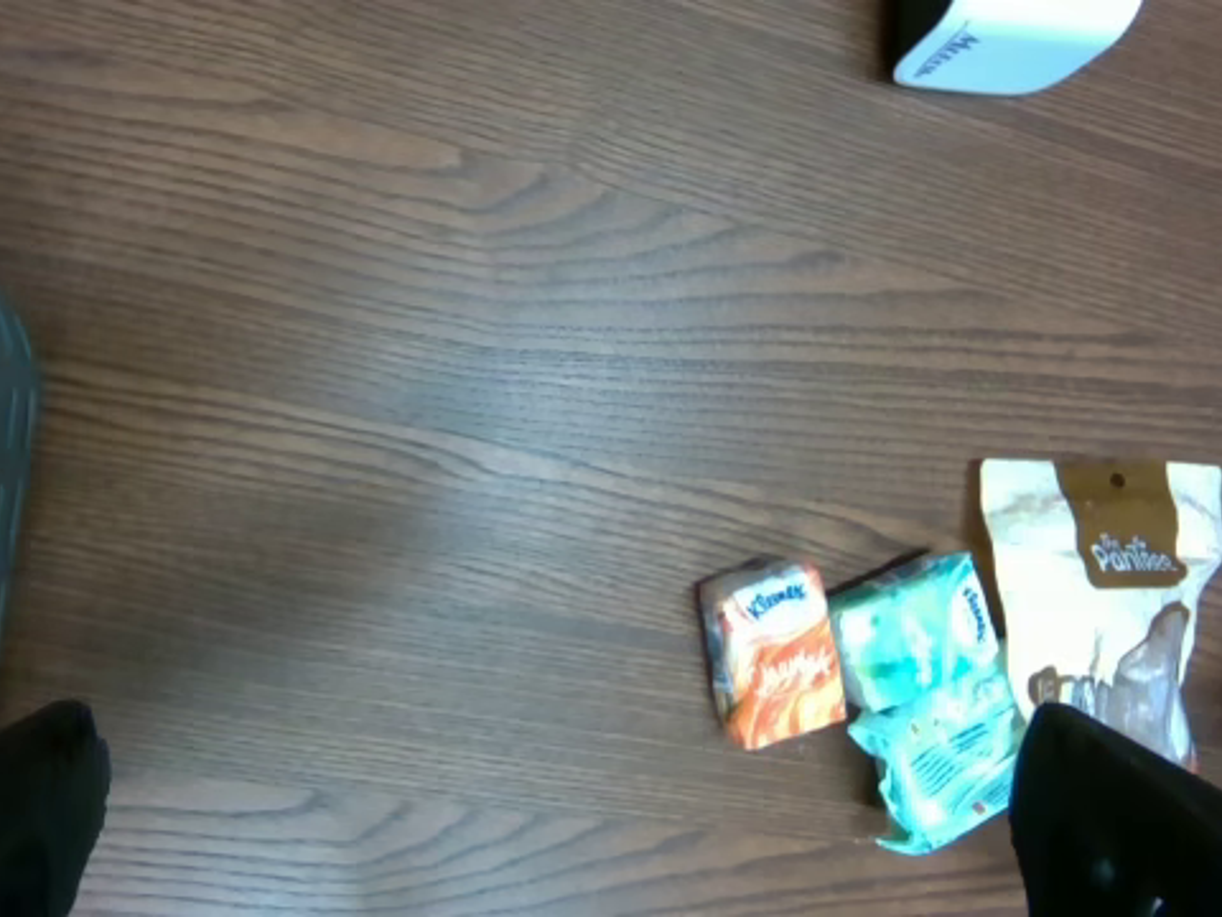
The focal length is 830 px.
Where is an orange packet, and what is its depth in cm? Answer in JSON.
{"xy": [770, 645], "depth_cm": 36.1}
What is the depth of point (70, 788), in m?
0.09
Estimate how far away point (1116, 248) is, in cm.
42.9
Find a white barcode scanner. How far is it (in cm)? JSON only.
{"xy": [986, 47], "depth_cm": 36.6}
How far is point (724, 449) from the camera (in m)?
0.39
